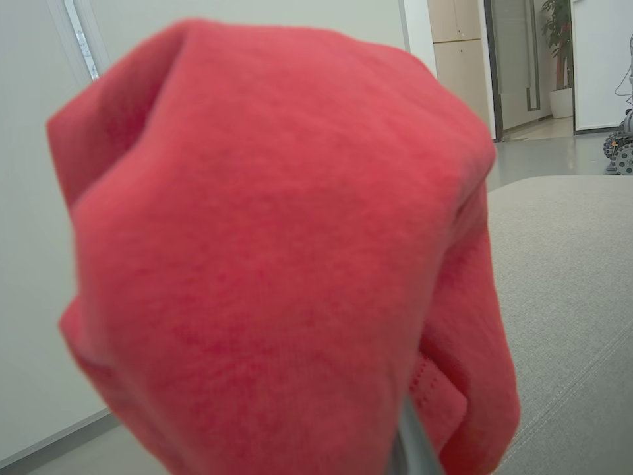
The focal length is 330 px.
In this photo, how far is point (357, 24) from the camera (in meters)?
1.07

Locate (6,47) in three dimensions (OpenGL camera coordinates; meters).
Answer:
(-0.671, 0.413, -0.651)

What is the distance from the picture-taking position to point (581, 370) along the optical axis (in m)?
0.33

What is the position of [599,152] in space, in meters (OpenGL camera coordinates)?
(2.148, 0.643, -2.397)

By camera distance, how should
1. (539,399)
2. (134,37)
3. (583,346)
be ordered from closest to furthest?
(539,399)
(583,346)
(134,37)

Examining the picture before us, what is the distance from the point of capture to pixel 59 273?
2.506ft

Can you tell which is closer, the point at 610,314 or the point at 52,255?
the point at 610,314

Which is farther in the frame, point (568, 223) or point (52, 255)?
point (52, 255)

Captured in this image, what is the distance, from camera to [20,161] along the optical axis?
2.281 ft

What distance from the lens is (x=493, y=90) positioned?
11.868 ft

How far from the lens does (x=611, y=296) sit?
0.41 metres

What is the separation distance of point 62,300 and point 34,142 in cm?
37.8

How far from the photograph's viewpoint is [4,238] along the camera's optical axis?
0.70 metres

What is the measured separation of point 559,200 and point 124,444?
119.4cm

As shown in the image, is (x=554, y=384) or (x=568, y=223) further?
(x=568, y=223)

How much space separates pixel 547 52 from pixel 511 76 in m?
0.61

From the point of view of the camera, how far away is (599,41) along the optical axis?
2695 mm

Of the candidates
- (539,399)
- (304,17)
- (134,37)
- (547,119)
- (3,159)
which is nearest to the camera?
(539,399)

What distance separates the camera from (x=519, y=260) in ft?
1.68

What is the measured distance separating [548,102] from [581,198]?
432.5cm

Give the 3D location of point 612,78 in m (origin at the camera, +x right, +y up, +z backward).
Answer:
(2.563, 1.378, -2.689)

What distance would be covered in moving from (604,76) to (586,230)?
3.31 meters

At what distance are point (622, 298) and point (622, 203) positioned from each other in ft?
1.14
